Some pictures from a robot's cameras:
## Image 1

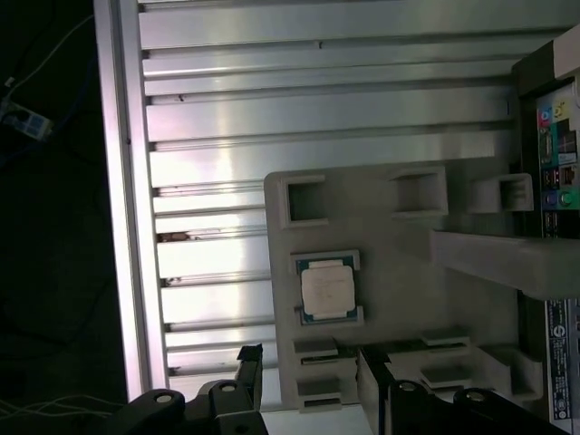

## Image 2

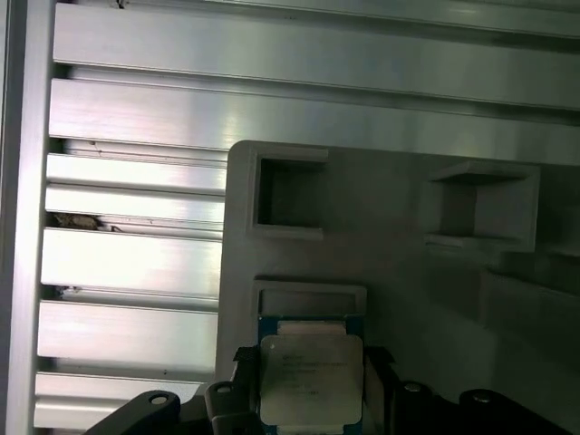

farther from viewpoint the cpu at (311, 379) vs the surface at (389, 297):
the surface at (389, 297)
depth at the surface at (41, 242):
0.191 m
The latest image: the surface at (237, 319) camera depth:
0.189 m
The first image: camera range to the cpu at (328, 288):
0.295 m
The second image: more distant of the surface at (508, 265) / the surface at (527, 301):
the surface at (508, 265)
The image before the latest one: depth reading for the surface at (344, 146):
0.312 m
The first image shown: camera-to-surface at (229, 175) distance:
0.310 m
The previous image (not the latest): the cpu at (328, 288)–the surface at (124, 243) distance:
0.178 m
